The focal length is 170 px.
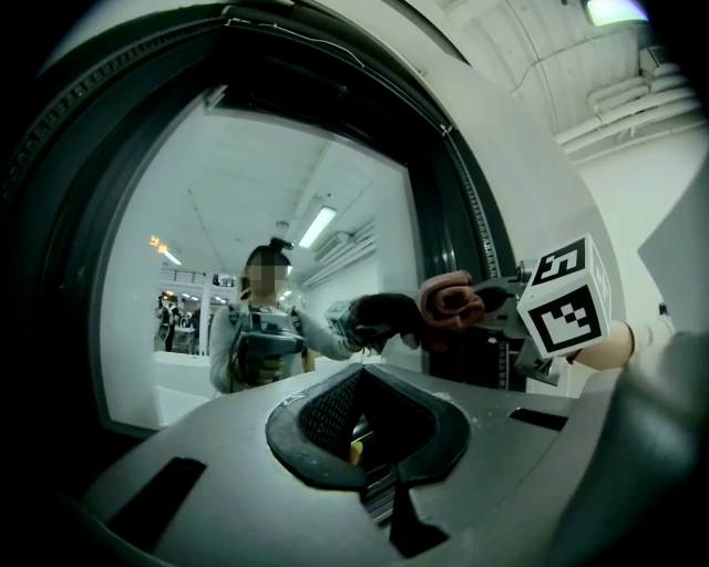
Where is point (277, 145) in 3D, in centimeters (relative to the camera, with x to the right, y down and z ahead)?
(-82.2, -141.5, 135.5)

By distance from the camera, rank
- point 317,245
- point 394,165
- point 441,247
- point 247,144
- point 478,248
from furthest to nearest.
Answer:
point 317,245
point 247,144
point 394,165
point 441,247
point 478,248

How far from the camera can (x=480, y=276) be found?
12.33 inches

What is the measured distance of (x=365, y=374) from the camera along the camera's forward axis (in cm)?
9.6

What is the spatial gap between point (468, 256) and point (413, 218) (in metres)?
0.23

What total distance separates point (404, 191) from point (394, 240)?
189 mm

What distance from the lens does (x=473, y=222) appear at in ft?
1.10

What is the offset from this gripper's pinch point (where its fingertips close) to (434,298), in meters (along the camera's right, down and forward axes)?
(0.074, -0.036, 0.058)

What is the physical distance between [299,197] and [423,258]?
221.9 centimetres

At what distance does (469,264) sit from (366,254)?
9.504 feet

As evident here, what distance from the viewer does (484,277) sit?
30.8 cm

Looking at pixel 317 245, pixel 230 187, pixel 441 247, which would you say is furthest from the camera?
pixel 317 245

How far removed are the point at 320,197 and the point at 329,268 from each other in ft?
6.15

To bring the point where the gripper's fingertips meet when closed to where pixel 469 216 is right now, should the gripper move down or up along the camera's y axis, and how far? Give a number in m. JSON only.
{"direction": "up", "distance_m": 0.211}

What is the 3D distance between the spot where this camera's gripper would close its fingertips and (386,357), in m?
0.57

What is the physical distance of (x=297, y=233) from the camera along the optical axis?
2.73 metres

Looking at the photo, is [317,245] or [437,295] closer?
[437,295]

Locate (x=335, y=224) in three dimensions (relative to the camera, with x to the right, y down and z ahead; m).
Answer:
(-0.373, -0.988, 2.759)

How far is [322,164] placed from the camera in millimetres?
1494

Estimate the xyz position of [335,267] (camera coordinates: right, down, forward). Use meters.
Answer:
(-0.489, -0.326, 3.709)

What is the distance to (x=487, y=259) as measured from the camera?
0.31 metres

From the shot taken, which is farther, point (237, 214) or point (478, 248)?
point (237, 214)

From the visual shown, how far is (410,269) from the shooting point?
520mm

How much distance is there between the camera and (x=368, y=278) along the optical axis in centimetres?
314.0

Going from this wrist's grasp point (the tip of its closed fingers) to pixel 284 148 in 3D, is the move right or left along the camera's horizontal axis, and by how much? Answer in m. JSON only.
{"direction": "left", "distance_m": 0.771}

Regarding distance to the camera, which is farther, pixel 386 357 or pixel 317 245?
pixel 317 245

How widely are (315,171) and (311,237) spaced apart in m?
1.15
